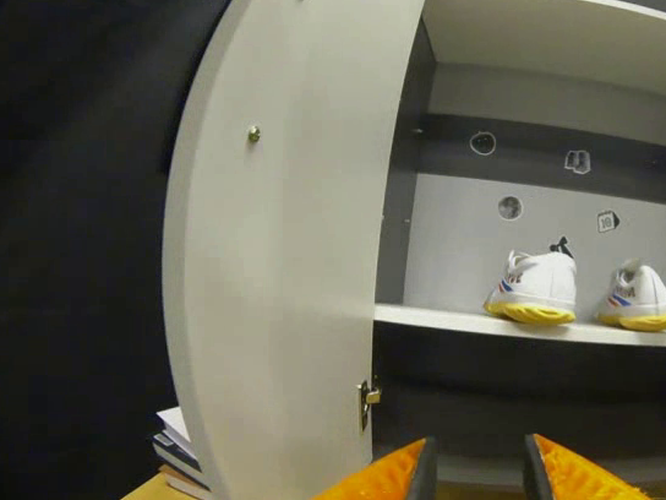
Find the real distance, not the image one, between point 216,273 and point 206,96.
Roughly 3.4 inches in a straight line.
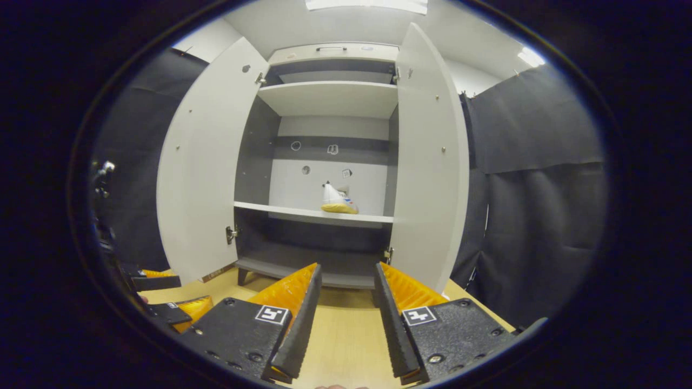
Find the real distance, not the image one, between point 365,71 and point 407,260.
Roughly 29.2 inches in a straight line.
